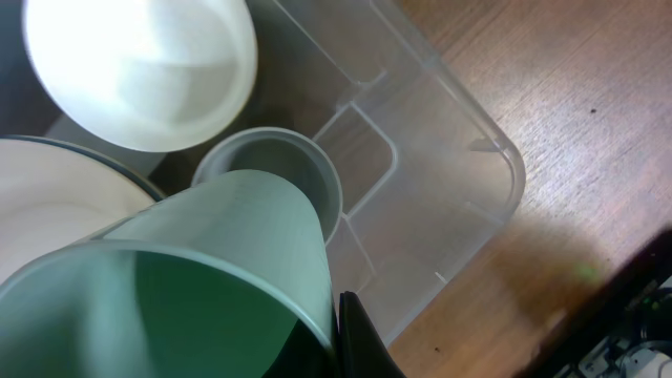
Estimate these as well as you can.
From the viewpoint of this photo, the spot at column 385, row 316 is 33 cm away.
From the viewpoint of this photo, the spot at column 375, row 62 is 28 cm away.
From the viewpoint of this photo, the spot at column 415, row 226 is 32 cm away.
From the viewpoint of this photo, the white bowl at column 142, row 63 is 22 cm away.
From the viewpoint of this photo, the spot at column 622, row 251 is 37 cm away.
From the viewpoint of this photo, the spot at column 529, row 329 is 37 cm away.
